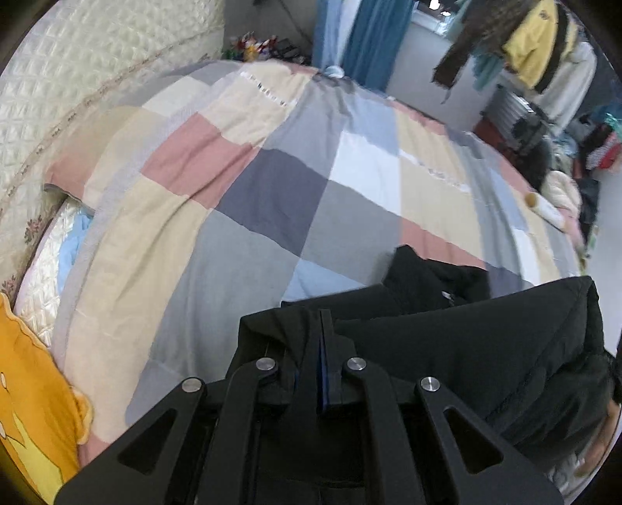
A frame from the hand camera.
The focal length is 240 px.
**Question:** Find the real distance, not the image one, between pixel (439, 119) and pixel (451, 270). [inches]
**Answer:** 84.9 in

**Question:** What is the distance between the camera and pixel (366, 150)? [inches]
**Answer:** 20.0 in

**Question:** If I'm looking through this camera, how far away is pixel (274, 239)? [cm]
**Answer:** 36.4 cm

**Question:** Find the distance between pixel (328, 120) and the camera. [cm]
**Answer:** 52.6 cm

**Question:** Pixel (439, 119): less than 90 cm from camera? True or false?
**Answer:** False

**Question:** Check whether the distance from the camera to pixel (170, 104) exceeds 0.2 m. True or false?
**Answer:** True

